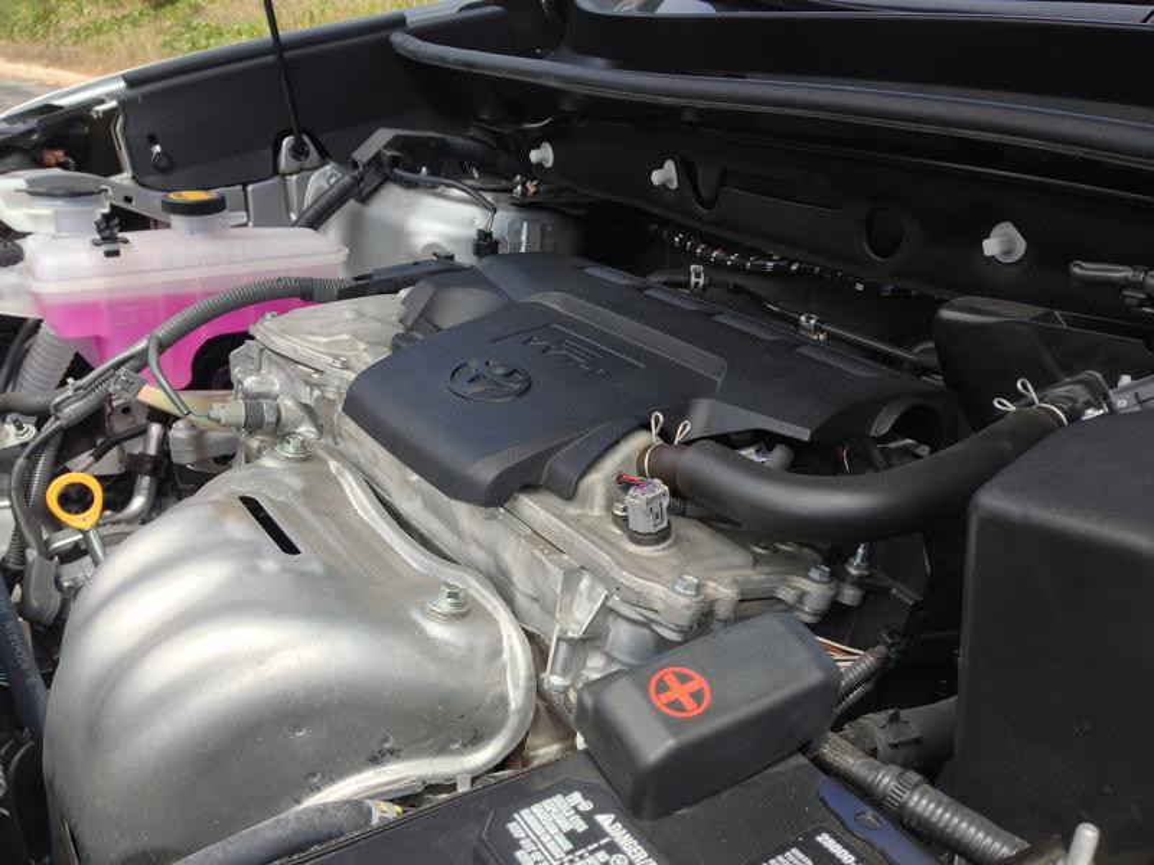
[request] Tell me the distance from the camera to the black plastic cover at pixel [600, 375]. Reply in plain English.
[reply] The depth of the black plastic cover at pixel [600, 375] is 1174 mm.
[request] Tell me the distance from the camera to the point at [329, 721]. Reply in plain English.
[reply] The depth of the point at [329, 721] is 1059 mm.
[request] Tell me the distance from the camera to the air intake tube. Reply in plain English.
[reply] The depth of the air intake tube is 1020 mm.
